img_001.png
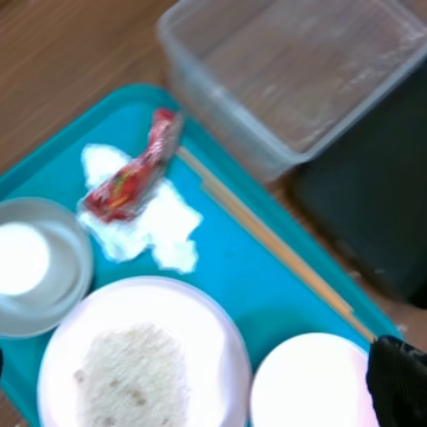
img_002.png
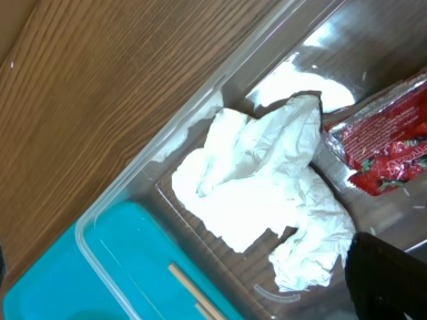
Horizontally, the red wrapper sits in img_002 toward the right.
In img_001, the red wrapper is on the left.
